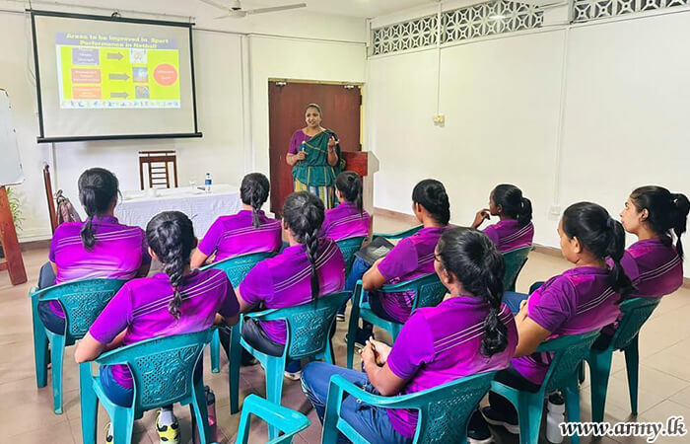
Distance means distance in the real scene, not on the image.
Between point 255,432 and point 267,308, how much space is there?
0.62 m

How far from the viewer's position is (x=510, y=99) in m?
6.09

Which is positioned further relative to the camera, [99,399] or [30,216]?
[30,216]

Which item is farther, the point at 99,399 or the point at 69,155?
the point at 69,155

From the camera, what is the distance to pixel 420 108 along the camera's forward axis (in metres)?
7.31

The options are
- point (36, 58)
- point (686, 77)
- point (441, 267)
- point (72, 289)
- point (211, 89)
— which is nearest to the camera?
point (441, 267)

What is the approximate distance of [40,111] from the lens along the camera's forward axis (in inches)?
221

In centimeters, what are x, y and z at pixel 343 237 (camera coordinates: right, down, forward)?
(-1, 9, 322)

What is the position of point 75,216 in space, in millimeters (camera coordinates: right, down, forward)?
(-1559, -31, 3002)

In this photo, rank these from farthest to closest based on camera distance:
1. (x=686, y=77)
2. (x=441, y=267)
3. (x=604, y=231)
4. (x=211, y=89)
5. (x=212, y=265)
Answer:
(x=211, y=89), (x=686, y=77), (x=212, y=265), (x=604, y=231), (x=441, y=267)

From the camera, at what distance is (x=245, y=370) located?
9.64 feet

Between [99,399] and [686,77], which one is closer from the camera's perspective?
[99,399]

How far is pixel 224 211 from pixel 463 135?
329 cm

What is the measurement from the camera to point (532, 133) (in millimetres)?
5902

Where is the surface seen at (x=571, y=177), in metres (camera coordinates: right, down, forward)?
(2.43, -0.48, 5.57)

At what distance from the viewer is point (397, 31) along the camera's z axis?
7539 millimetres

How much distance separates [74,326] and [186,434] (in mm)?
700

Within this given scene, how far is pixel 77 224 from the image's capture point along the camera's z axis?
2.43m

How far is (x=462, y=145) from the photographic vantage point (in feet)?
22.1

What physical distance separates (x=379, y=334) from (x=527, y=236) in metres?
1.18

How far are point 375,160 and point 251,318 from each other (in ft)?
12.6

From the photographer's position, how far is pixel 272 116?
293 inches

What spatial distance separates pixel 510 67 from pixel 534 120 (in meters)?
0.72
